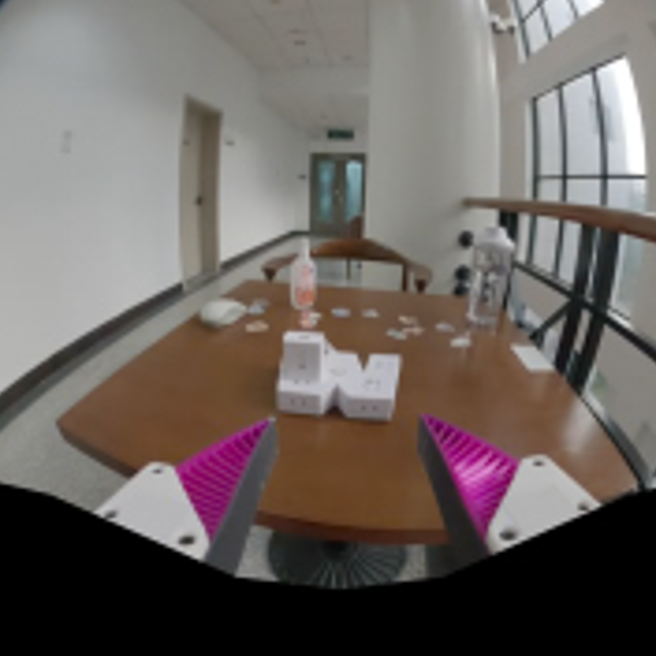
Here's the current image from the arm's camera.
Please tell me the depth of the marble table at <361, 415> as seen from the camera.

marble table not visible

Give me the depth of the chair.

1.37 metres

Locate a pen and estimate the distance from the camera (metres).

not in this picture

The brown wooden table at <184, 400> to pixel <505, 87>, how far?

7.85 metres

